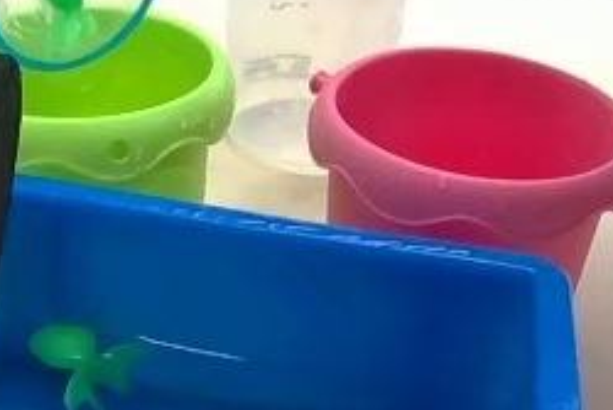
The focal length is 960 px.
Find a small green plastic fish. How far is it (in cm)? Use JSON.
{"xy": [67, 347], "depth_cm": 30.3}
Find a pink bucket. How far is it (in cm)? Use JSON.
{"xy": [442, 143], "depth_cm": 38.1}
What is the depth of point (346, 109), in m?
0.350
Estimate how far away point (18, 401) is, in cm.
30.5
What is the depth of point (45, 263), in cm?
29.7
